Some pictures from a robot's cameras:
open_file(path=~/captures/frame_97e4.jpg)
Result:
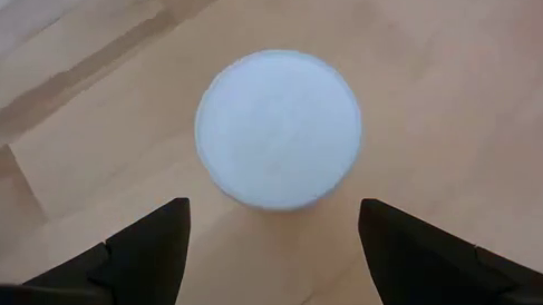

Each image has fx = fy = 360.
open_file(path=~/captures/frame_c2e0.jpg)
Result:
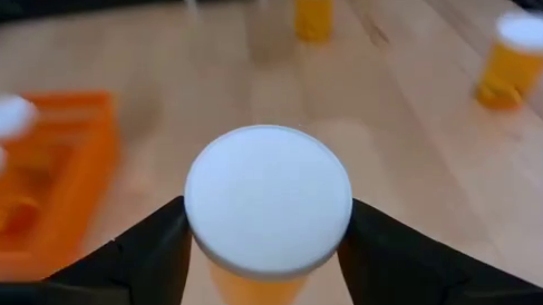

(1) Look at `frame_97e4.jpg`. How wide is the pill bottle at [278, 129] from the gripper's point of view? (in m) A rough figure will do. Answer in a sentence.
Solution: The physical width of the pill bottle at [278, 129] comes out to 0.05 m.
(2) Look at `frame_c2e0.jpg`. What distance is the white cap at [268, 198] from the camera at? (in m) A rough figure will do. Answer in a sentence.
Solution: Measured from the camera, the white cap at [268, 198] is 0.10 m away.
